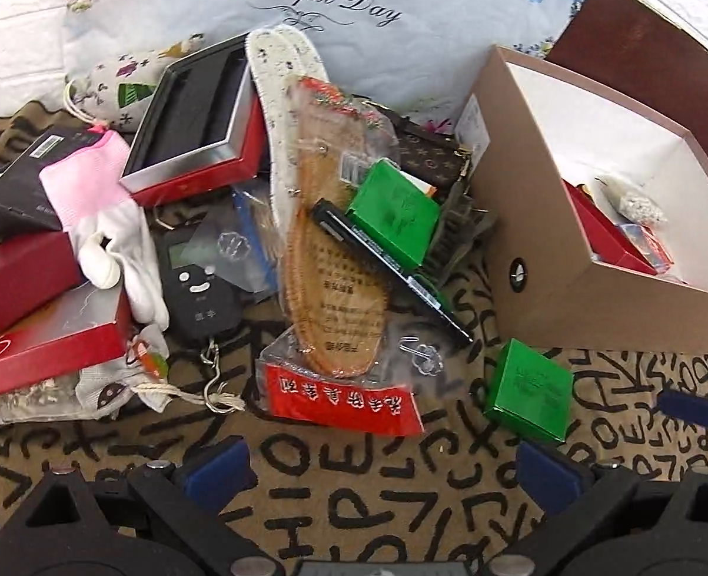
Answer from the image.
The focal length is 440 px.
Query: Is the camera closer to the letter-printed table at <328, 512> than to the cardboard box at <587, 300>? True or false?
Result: true
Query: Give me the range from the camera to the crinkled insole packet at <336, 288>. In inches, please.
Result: 10.7 inches from the camera.
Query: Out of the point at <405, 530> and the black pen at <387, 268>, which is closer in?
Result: It's the point at <405, 530>.
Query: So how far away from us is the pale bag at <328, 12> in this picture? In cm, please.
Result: About 33.1 centimeters from the camera.
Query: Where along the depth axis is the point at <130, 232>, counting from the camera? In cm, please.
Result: The point at <130, 232> sits about 25.9 centimeters away.
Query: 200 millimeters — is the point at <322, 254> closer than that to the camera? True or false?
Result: false
